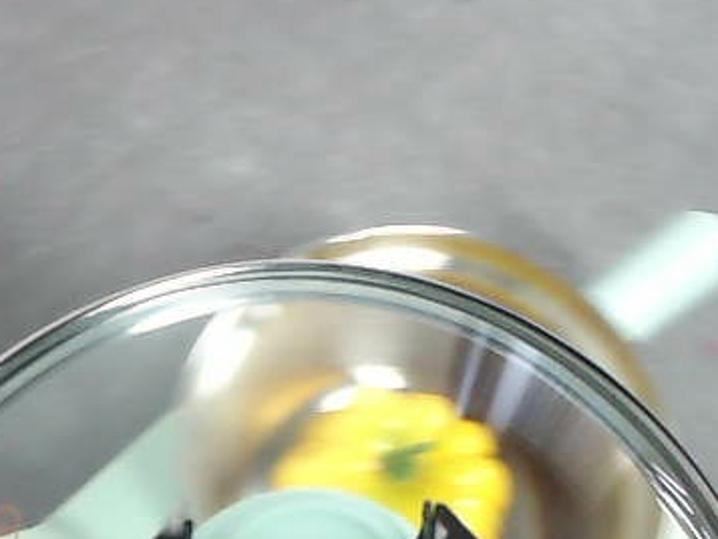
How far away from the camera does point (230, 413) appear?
174 mm

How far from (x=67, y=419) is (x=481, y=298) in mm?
79

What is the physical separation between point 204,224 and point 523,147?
189 mm

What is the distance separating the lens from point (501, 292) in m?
0.328

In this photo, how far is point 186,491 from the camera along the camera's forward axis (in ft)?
0.537

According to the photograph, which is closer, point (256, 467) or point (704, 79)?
point (256, 467)

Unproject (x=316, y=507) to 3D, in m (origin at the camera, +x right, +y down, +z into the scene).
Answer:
(-0.005, 0.030, 0.111)

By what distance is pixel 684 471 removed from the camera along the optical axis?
0.160 metres

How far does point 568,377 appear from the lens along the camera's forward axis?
16.9 centimetres

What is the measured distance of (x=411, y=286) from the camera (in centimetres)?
17.5

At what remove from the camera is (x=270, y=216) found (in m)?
0.487

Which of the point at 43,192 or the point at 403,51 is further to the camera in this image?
the point at 403,51

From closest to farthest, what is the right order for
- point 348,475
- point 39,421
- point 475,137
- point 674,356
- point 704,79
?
point 39,421
point 348,475
point 674,356
point 475,137
point 704,79

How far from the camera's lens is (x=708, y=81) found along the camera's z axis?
575 mm

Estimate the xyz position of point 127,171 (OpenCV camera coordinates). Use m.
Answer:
(-0.125, -0.053, 0.490)

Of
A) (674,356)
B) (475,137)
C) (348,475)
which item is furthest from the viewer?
(475,137)

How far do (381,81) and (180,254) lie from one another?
6.49 inches

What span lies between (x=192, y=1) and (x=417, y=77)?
143mm

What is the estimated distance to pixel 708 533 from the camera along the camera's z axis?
0.516 ft

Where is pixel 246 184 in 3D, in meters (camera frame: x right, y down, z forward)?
(-0.061, -0.046, 0.496)

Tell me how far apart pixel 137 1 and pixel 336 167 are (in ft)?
0.541

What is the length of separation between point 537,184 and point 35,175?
0.900 feet

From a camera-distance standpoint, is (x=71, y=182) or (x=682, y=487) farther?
(x=71, y=182)
